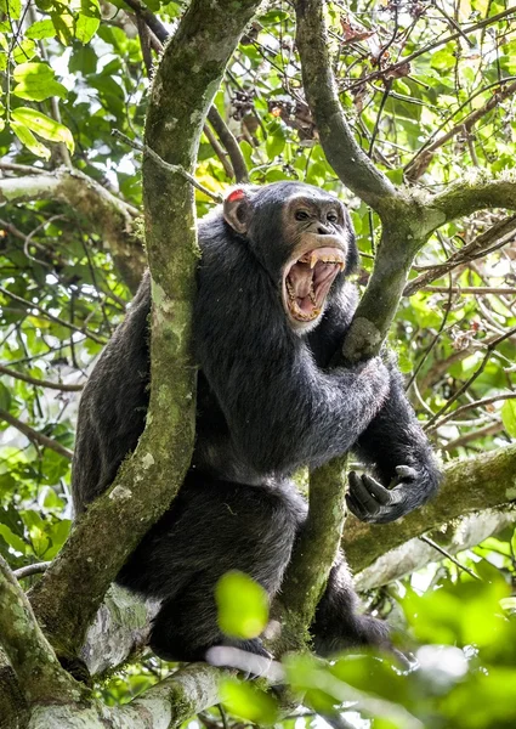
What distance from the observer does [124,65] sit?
18.0 meters

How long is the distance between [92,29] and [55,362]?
25.6 ft

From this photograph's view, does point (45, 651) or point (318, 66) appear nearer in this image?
point (45, 651)

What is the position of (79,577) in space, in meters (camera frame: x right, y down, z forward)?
(-0.87, 1.04, 8.86)

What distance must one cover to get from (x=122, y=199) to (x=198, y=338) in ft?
32.9

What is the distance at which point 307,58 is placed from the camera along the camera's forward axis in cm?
892

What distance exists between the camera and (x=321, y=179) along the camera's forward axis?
14508 millimetres

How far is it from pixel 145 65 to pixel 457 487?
4814 millimetres

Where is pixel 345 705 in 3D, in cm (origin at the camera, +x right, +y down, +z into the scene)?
(12, 47, 250)

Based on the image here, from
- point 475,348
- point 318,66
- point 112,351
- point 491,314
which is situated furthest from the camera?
point 491,314

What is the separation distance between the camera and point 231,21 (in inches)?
282

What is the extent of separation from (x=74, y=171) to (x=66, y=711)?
10.5 meters

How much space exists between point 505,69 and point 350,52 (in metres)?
2.16

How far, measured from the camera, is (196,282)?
9.26 meters

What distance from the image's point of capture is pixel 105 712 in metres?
6.88

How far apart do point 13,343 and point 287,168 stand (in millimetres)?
10096

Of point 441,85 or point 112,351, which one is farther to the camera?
point 441,85

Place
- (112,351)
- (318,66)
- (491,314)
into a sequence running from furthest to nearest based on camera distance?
1. (491,314)
2. (112,351)
3. (318,66)

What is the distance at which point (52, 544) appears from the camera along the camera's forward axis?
12187 mm

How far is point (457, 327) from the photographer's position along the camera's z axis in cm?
1348

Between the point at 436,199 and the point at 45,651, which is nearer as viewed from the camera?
the point at 45,651

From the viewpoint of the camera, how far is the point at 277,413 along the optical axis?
9.95 m

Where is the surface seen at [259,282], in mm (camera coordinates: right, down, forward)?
(7, -467, 10312)
